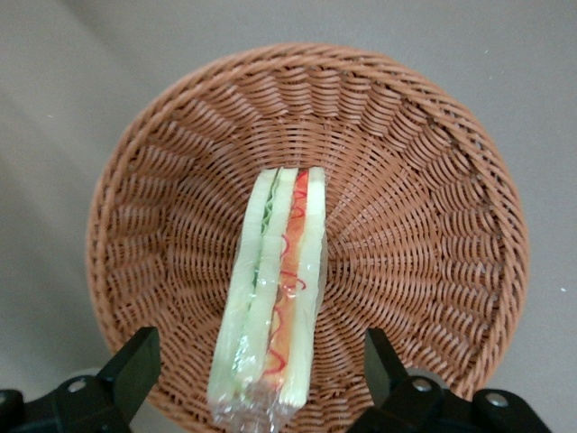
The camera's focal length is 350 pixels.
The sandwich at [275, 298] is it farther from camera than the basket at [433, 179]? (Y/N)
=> N
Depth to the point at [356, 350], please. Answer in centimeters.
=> 28.4 centimeters
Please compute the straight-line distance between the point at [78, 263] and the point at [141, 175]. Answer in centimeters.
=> 11.6 centimeters
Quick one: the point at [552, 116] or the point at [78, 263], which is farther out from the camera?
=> The point at [78, 263]
